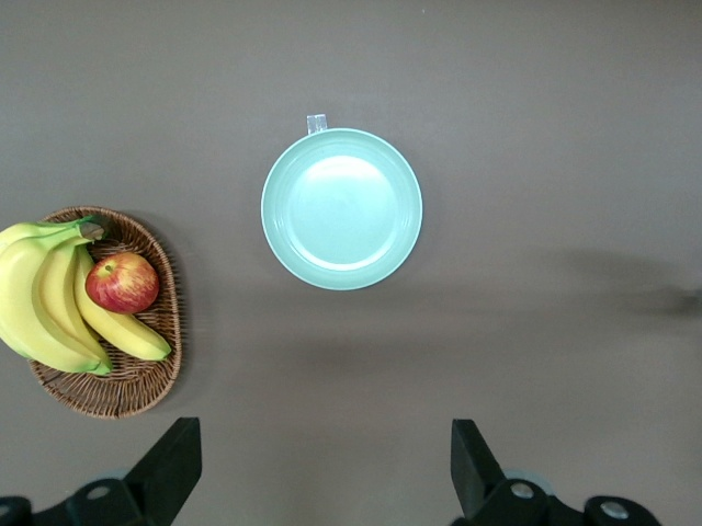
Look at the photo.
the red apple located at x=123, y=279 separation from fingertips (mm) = 422
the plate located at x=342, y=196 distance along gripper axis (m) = 0.385
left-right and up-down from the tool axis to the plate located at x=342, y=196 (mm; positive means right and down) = (-5, -119)
